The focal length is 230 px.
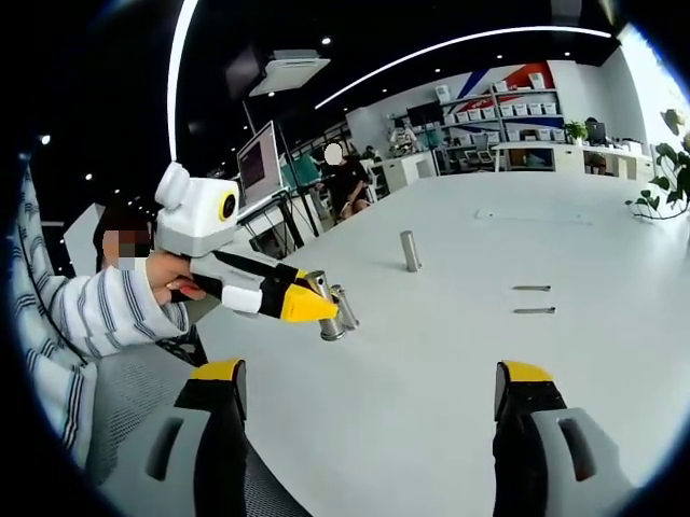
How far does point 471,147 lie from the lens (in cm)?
424.1

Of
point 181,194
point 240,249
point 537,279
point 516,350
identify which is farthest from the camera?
point 537,279

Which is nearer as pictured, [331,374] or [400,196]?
[331,374]

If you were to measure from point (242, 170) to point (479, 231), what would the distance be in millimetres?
913

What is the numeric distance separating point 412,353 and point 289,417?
0.14m

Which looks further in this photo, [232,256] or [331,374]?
[331,374]

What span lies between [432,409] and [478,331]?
0.326 feet

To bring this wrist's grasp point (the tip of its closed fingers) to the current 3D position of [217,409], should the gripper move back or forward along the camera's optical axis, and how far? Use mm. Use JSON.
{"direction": "back", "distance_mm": 69}

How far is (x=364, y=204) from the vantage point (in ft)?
7.44

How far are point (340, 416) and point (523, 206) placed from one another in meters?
0.58

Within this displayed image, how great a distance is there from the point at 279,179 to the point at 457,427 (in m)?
0.73

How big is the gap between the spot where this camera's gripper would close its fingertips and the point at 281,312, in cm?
8.2

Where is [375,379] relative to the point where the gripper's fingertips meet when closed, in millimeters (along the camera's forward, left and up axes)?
(78, -11, -53)

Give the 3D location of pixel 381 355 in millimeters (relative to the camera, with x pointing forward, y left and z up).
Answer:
(229, -22, -99)

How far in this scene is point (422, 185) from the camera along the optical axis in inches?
37.33

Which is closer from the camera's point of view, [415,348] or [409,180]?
[415,348]

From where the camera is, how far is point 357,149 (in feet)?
18.71

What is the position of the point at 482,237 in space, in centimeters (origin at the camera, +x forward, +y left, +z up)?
(38.1, -22.7, 4.9)

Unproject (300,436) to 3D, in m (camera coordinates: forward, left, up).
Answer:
(0.161, 0.056, -0.160)

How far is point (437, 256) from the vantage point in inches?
14.81

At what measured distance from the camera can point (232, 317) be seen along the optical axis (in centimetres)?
40.8

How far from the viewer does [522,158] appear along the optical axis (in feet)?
11.33

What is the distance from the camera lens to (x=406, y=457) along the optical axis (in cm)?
12.4

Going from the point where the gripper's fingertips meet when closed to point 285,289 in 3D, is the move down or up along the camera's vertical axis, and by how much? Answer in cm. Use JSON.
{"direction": "up", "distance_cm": 4.1}

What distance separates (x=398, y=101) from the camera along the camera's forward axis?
4.72 meters

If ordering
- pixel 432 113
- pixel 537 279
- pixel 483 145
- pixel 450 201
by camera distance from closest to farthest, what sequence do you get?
1. pixel 537 279
2. pixel 450 201
3. pixel 432 113
4. pixel 483 145

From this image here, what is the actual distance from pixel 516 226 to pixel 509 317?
0.26 metres
